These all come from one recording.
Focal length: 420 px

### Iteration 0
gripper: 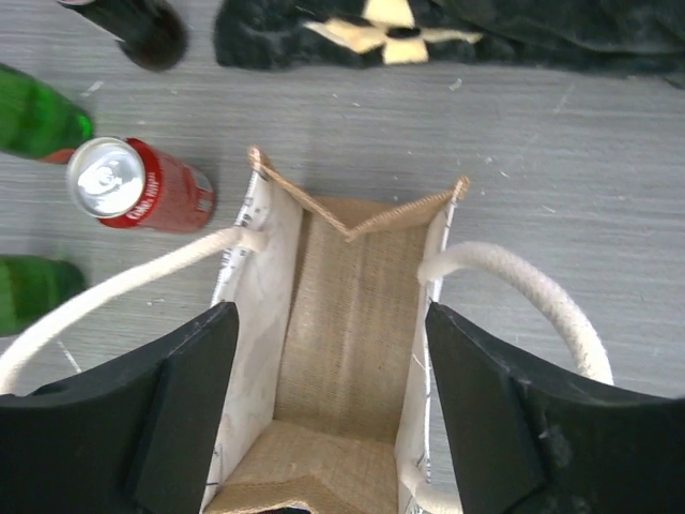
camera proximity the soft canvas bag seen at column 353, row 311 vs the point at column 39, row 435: the point at column 39, row 435
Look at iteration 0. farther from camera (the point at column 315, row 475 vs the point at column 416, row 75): the point at column 416, row 75
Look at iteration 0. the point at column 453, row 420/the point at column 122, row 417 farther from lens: the point at column 453, row 420

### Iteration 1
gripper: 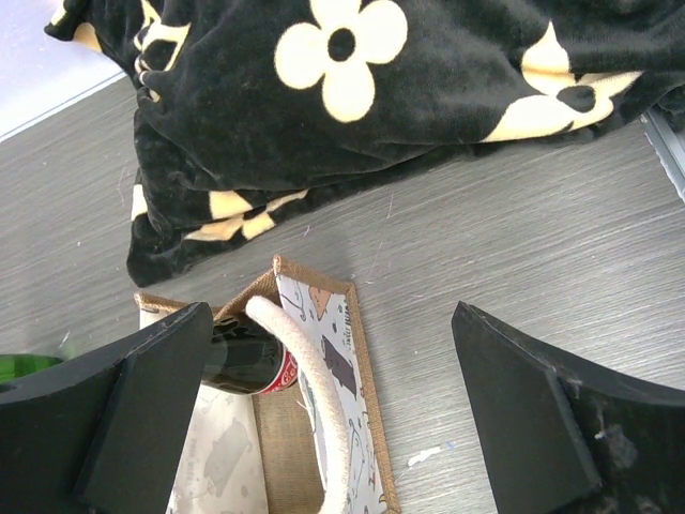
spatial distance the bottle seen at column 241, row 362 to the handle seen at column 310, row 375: 3.8 in
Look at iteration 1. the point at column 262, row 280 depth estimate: 11.2 in
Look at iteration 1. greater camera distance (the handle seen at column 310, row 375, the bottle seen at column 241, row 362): the bottle
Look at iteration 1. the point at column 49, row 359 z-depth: 19.5 in
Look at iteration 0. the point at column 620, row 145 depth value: 13.9 in
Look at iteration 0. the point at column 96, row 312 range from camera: 15.8 in
